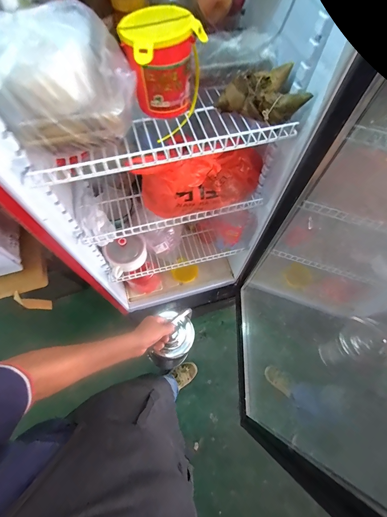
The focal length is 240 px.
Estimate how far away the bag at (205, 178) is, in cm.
57.2
